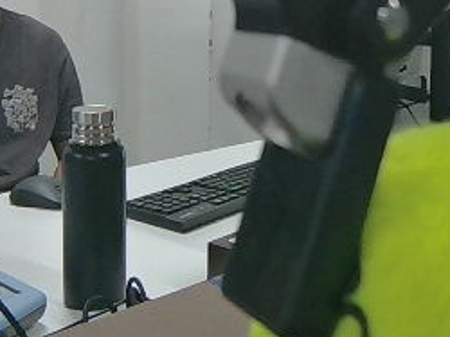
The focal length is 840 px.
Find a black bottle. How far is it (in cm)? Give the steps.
Pixel: (92, 159)
Endpoints: (63, 207), (125, 207)
Span in the image = 125 - 63 = 62 px
Actual span ≈ 6.7 cm
Distance from the camera = focal length · actual span / span in the image = 840 · 6.7 / 62 = 90.8 cm
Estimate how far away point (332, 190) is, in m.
0.107
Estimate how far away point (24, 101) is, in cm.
170.3
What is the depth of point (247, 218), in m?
0.115
